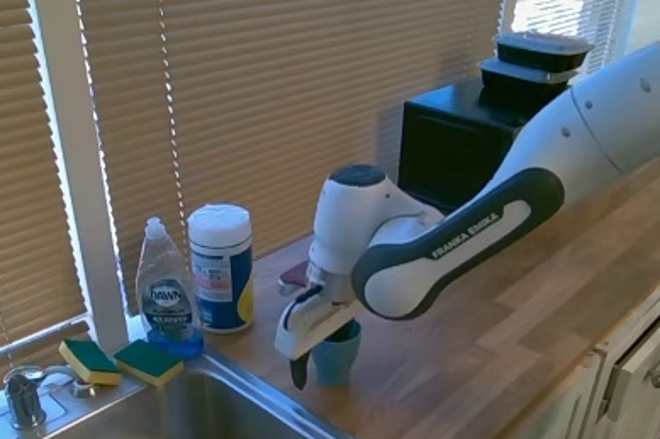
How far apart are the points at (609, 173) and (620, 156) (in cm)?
2.4
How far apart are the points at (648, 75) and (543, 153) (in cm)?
11.4
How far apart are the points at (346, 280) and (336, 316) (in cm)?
8.6
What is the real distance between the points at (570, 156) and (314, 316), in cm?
37.5
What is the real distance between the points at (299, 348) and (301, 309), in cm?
5.9
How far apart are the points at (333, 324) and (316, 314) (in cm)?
6.7
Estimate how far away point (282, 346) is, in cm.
93.1
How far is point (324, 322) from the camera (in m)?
0.952
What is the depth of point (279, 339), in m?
0.931
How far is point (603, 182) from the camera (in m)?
0.708
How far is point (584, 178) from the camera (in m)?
0.699
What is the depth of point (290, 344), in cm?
91.9
